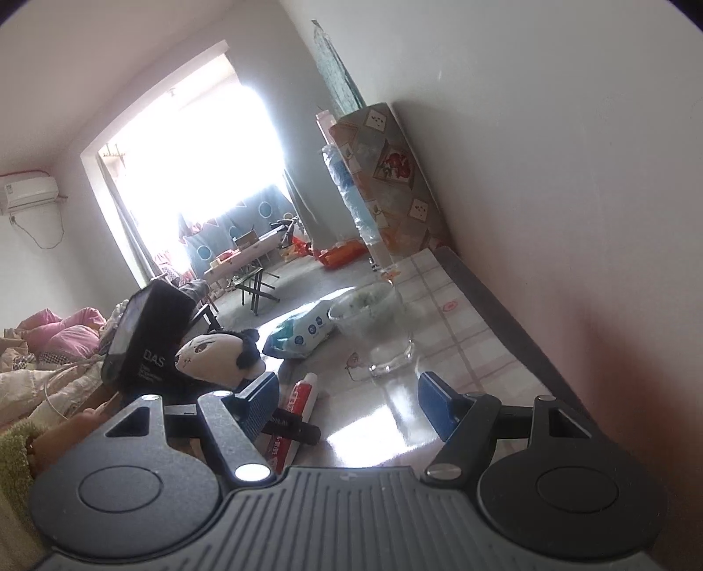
Estimate the true distance between pixel (271, 356) and pixel (592, 290). Use a full sentence.
Going straight from pixel (271, 356) to pixel (592, 290) covers 469 mm.
distance camera pixel (472, 348)
Use a full sentence.
The estimated depth of pixel (472, 348) from the camera is 300 mm.
Any idea how far pixel (448, 200) is from pixel (512, 431)? Use a full sentence.
The Euclidean distance from pixel (448, 200) to pixel (512, 431) measures 851 mm.
Depth to pixel (448, 200), please. Use a full sentence.
Along the camera's viewing axis, pixel (448, 200) is 842 mm out.
Determine whether pixel (271, 356) or pixel (335, 421) is closer to the camera. Use a full sentence.
In the depth comparison of pixel (271, 356) and pixel (335, 421), the closer one is pixel (335, 421).
How much distance separates the camera from pixel (592, 290)? Use a full sentence.
Pixel (592, 290) sits 349 mm from the camera.
Measure the straight-line distance from pixel (178, 172) to pixel (335, 421). Use a full sentence.
The distance separating pixel (178, 172) and pixel (335, 421) is roughly 4159 mm.
Pixel (178, 172) nearer to the lens than pixel (512, 431)? (Y/N)
N
